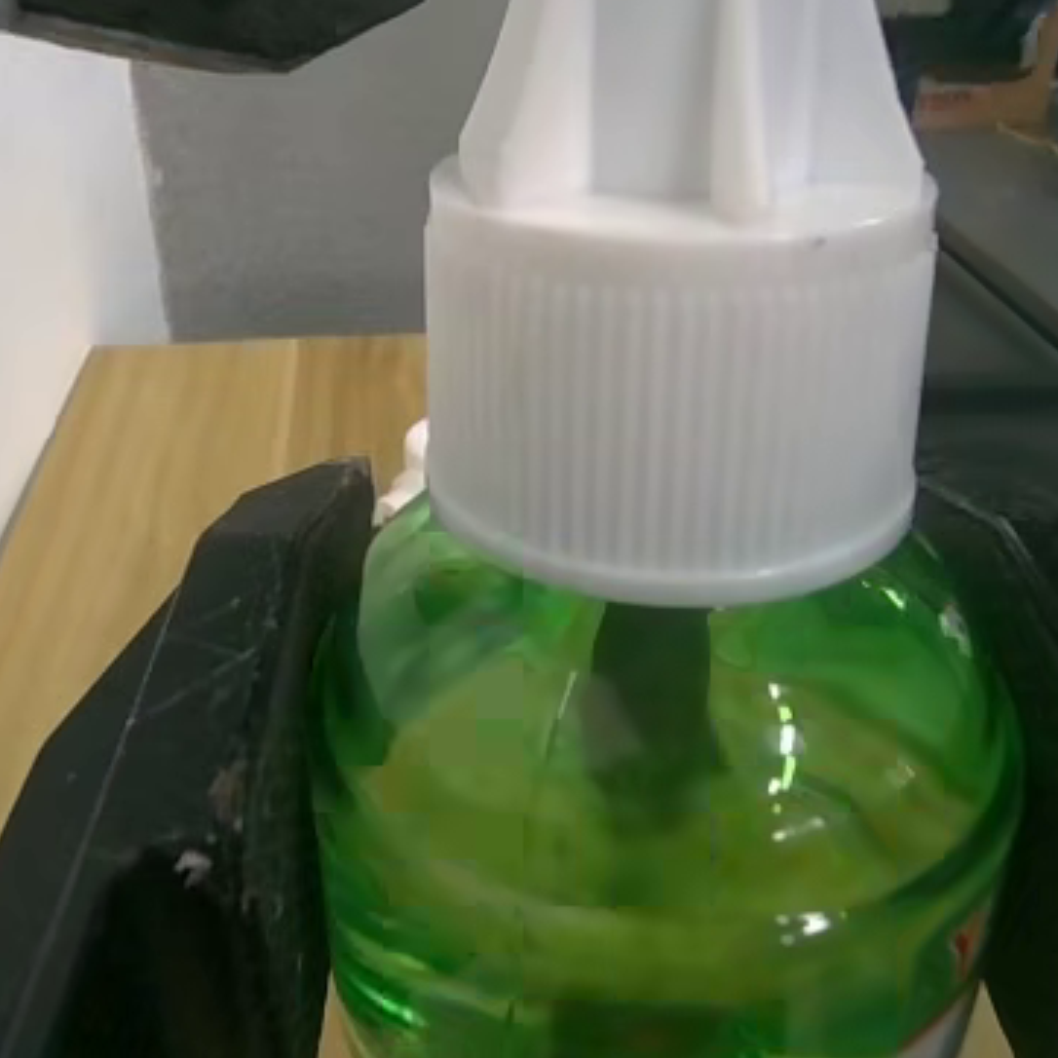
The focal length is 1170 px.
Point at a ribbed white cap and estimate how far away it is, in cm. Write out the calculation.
Location: (682, 223)
Edge pixels: (463, 147), (913, 147)
Span in pixels = 913 - 463 = 450 px
Physical span ≈ 2.4 cm
Distance from the camera = focal length × physical span / span in pixels = 1170 × 2.4 / 450 = 6.2 cm
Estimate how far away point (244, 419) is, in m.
0.496
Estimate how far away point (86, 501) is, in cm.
44.2
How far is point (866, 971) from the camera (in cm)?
6.3
